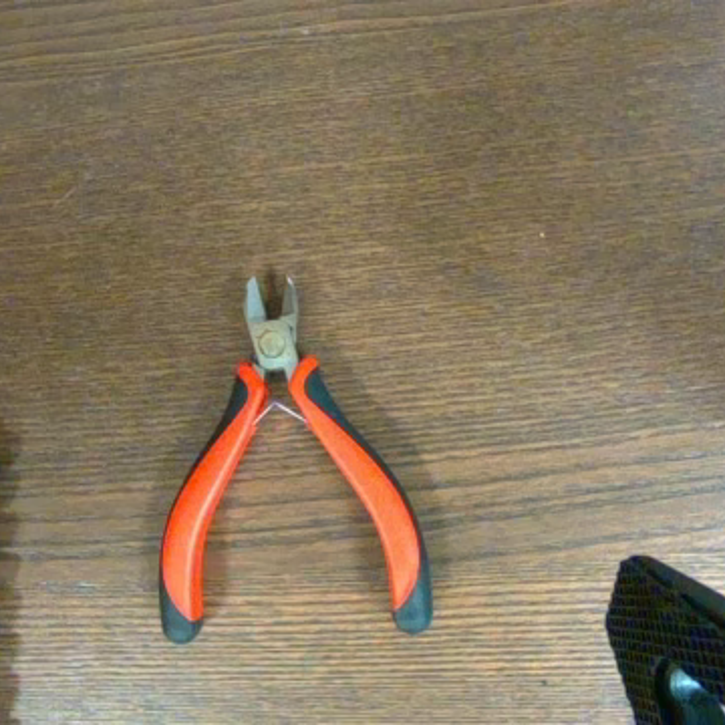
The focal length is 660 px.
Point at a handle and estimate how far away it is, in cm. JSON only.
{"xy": [365, 470], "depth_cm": 18.2}
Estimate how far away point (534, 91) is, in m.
0.204
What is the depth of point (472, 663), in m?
0.183
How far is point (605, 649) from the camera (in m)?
0.179
